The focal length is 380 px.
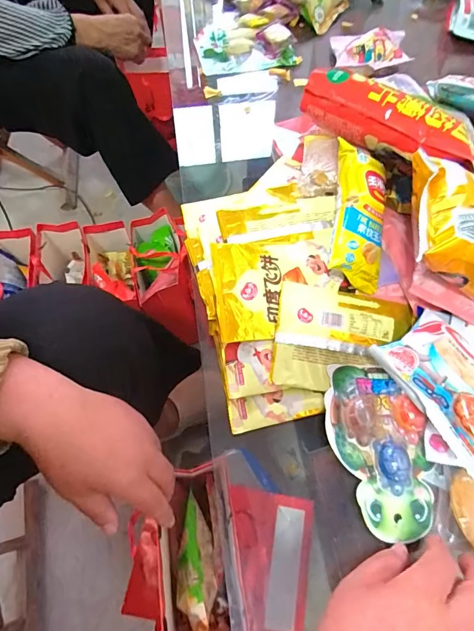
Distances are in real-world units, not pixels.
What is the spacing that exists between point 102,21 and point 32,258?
0.477m

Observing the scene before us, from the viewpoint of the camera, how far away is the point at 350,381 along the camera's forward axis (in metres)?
0.380

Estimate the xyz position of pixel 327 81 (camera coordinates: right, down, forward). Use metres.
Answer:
(0.106, -0.273, 0.430)

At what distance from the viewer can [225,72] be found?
60.8 cm

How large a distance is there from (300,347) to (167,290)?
0.395 meters

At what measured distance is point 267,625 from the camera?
571 millimetres

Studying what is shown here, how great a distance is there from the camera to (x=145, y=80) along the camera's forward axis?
2.639 ft

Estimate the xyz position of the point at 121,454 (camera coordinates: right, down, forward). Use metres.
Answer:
(-0.097, 0.116, 0.334)

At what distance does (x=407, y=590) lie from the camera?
0.885ft

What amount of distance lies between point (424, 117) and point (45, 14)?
25.84 inches

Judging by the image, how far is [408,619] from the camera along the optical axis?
25.9 centimetres

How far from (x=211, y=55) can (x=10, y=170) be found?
0.820m

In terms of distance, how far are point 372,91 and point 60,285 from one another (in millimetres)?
407

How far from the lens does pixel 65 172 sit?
42.35 inches

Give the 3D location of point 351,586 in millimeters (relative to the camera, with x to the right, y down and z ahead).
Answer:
(85, 199, 291)

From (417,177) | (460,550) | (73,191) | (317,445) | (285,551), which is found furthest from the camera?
(73,191)

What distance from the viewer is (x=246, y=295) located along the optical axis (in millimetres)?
385

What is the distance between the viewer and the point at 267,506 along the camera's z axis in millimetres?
633

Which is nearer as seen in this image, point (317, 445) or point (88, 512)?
point (88, 512)

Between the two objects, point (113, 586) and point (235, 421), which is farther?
point (113, 586)

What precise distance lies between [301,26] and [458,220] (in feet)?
1.914

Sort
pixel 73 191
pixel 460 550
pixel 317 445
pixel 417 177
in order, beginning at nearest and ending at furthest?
pixel 460 550 < pixel 417 177 < pixel 317 445 < pixel 73 191

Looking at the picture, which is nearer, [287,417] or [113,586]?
[287,417]
